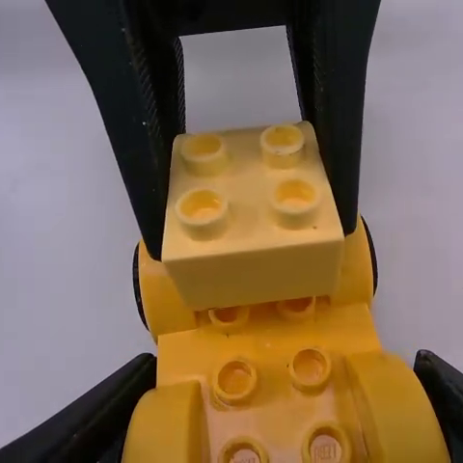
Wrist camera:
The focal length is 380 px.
Operator: Does a 5 centimeters opening suffice to grasp the block located at (252,209) across its width? Write 1 for yes and 0 for no.
Robot: 1
Operator: Compute the depth of the block located at (252,209) in camera coordinates. Reply in plain English.
Robot: 7.3 centimeters, roughly.
